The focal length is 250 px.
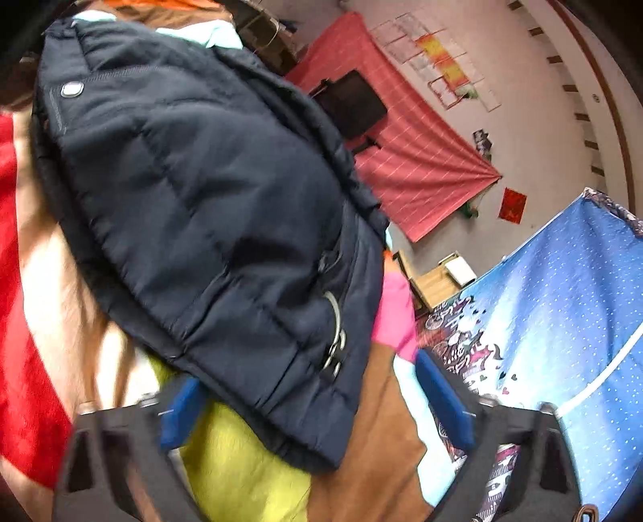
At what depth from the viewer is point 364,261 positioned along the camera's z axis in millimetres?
246

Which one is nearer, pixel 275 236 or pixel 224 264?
pixel 224 264

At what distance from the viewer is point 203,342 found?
0.08 meters

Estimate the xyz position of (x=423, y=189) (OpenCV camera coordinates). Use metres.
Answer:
(0.866, -0.736, 1.800)

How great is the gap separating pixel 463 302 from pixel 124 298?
1142 millimetres

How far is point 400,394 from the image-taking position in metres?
0.24

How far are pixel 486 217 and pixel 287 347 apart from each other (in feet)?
7.89

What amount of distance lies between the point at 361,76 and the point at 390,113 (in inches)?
14.65

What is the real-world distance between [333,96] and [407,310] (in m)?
1.59

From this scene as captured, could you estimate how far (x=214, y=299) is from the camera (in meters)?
0.09

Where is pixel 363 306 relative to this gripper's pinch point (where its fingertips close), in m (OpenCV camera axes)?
(0.036, -0.014, 0.073)

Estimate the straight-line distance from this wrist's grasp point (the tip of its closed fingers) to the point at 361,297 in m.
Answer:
0.09

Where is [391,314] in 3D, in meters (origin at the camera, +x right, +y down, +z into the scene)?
(0.096, 0.046, 0.314)

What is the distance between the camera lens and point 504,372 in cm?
55.1

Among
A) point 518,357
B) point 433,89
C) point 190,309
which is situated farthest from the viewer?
point 433,89

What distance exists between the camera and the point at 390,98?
1422mm

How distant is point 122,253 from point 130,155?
44mm

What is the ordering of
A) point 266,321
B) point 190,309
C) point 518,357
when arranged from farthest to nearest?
point 518,357 > point 266,321 > point 190,309

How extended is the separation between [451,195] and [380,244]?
1884 mm

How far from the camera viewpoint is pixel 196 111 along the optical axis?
0.326 ft

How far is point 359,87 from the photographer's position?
1302 millimetres

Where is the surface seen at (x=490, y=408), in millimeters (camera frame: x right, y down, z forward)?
(58, 43, 59)

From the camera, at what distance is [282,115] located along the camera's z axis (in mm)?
293

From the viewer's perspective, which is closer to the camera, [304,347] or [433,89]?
[304,347]

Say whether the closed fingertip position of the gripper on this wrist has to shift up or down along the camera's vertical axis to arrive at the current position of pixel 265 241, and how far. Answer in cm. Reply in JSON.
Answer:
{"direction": "up", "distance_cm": 5.5}

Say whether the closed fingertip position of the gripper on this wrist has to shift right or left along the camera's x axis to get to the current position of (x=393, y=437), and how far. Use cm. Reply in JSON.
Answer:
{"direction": "right", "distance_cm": 6.9}

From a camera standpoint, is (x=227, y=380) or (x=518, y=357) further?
(x=518, y=357)
